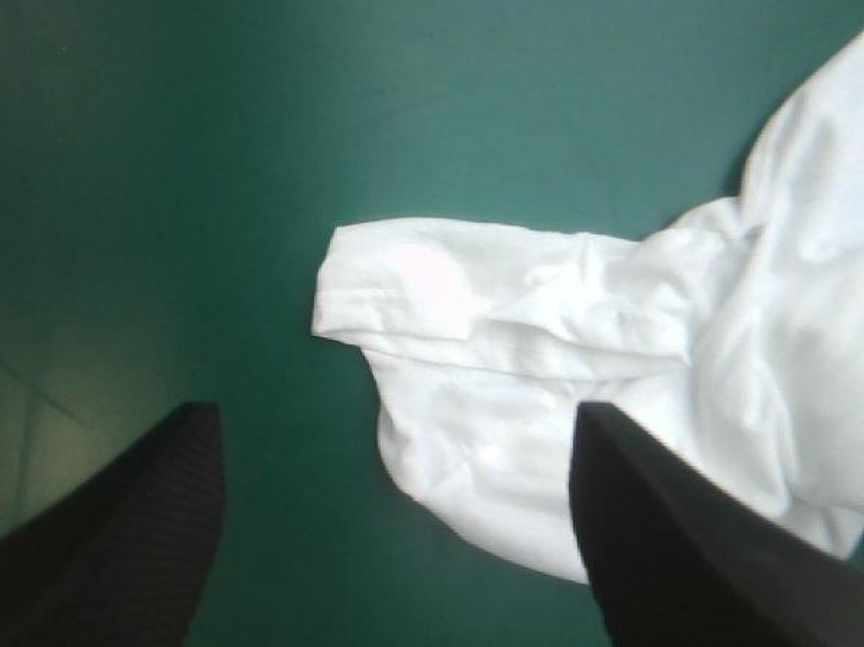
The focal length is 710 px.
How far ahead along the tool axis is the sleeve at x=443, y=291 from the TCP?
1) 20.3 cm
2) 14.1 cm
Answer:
1)
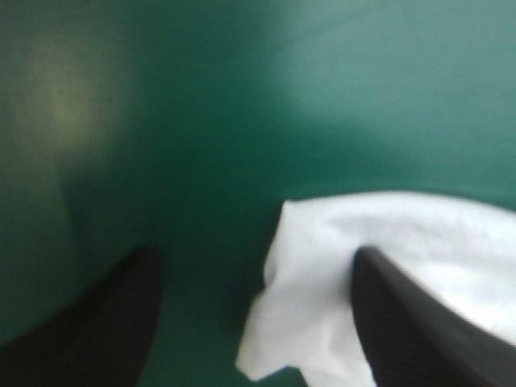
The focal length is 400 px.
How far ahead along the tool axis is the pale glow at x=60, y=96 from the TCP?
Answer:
0.5 cm
